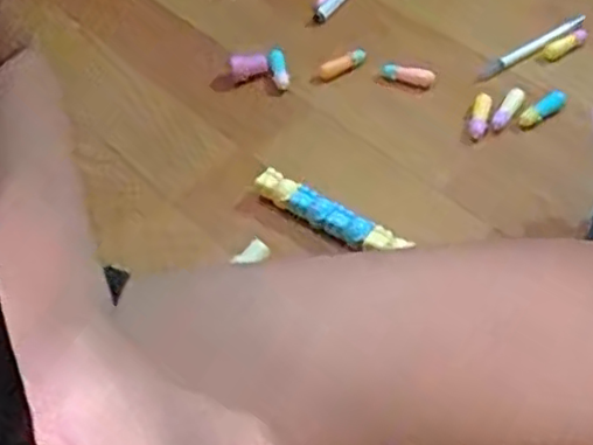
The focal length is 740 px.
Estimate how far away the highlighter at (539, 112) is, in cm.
67.8
